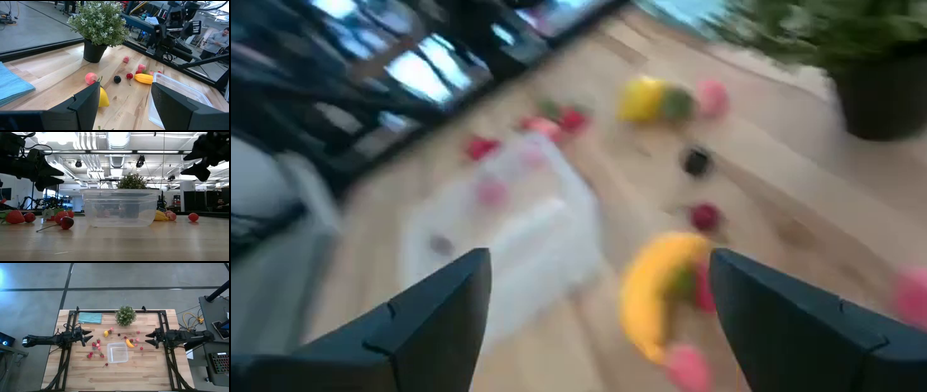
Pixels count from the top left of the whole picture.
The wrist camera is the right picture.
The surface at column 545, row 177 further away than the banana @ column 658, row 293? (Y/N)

Y

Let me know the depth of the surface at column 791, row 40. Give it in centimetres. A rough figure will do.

24 cm

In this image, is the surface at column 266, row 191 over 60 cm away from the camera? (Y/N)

Y

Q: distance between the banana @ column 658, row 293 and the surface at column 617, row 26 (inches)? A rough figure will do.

20 in

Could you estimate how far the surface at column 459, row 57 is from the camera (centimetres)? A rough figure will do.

70 cm

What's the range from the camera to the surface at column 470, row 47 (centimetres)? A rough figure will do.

69 cm

